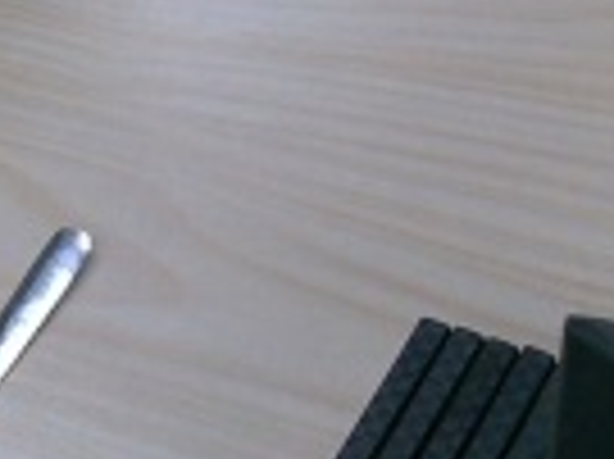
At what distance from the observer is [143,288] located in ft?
0.684

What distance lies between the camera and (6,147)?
0.797 feet

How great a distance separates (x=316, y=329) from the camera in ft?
0.652

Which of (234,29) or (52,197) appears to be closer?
(52,197)

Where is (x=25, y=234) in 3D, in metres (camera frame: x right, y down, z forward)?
(-0.065, 0.001, 0.222)

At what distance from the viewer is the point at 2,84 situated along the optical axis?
0.261 meters

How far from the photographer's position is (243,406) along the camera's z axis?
0.613ft

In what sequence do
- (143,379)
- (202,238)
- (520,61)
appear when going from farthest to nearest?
1. (520,61)
2. (202,238)
3. (143,379)

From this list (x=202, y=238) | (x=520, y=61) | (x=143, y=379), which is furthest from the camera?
(x=520, y=61)

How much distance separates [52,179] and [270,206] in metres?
0.054

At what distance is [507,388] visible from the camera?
0.600 feet

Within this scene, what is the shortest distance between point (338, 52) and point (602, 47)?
0.203 feet

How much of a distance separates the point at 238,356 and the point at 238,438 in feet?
0.062

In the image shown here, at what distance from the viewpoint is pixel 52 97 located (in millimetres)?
255

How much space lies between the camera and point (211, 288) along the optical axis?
20.8 cm

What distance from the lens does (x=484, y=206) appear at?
0.720ft

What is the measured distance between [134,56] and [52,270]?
76 mm

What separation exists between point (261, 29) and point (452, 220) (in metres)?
0.084

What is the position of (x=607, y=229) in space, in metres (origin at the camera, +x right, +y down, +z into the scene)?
(0.059, 0.001, 0.213)

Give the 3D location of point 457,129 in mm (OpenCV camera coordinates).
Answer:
(33, -22, 236)

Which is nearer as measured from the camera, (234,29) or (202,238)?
(202,238)

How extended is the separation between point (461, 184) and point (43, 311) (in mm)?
95
